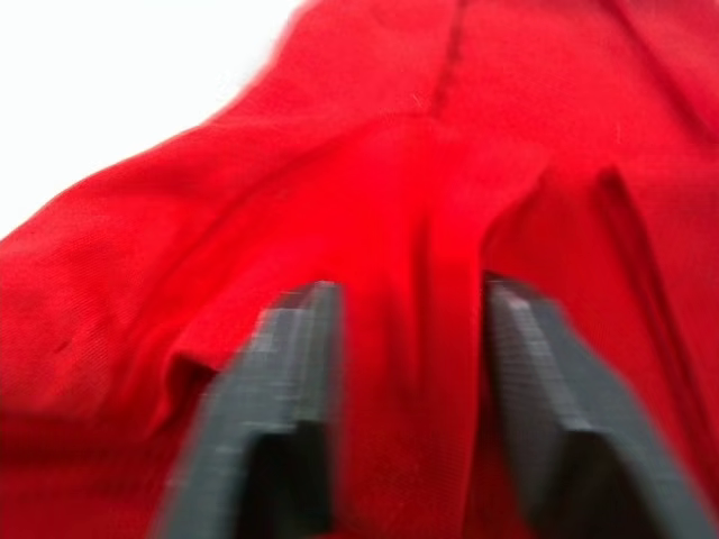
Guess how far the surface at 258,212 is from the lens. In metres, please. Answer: 0.115 m
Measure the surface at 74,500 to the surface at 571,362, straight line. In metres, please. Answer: 0.087 m
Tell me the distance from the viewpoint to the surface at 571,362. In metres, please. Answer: 0.065 m
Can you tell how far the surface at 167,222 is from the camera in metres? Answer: 0.105 m
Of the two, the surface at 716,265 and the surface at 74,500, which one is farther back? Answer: The surface at 716,265
